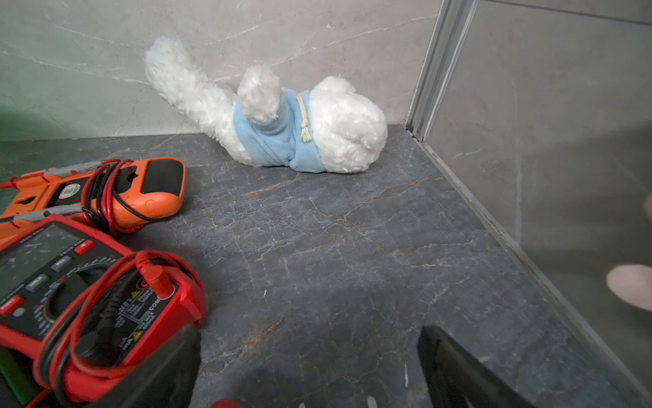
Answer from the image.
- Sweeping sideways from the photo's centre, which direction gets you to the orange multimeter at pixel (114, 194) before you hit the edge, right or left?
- left
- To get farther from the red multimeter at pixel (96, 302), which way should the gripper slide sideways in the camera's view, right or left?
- right
